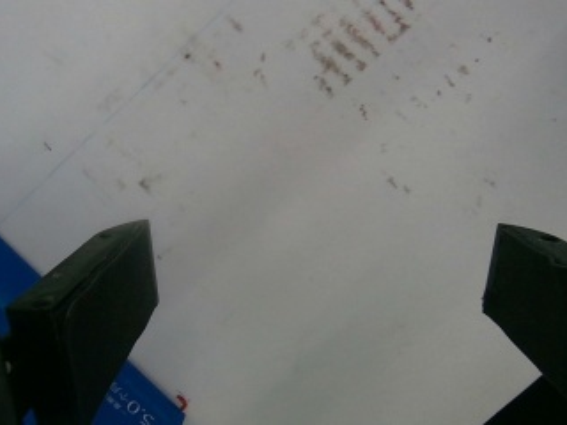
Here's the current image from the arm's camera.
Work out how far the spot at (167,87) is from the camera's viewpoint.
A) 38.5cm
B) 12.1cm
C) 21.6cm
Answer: C
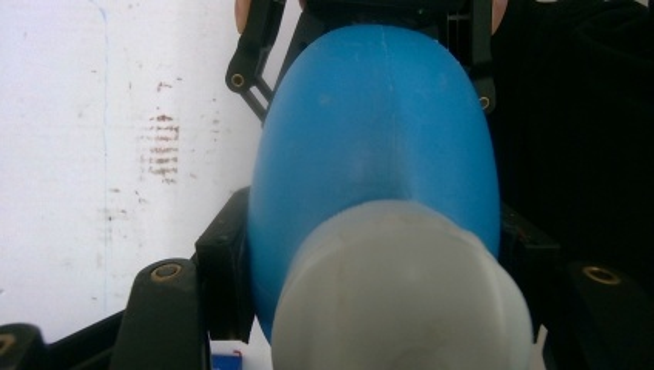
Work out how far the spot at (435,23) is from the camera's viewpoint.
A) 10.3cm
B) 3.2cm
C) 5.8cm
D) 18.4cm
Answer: A
